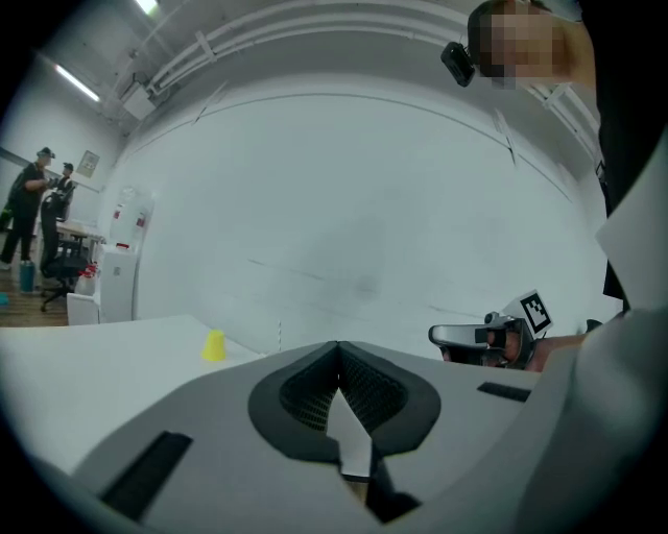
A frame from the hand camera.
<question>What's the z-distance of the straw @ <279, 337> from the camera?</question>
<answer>About 55.8 centimeters from the camera.</answer>
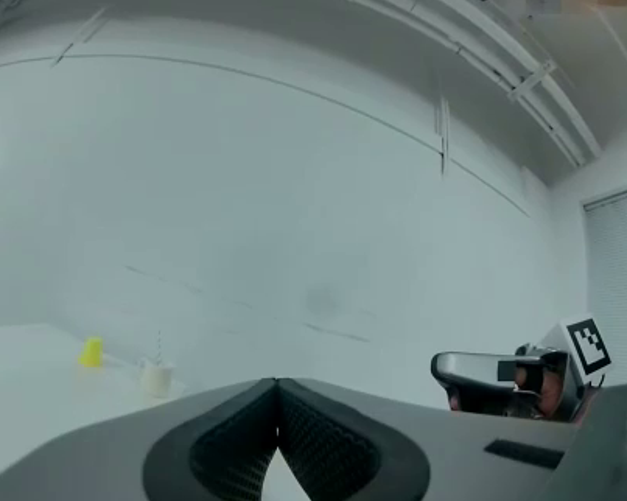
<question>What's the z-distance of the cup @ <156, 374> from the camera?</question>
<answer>About 47.8 centimeters from the camera.</answer>
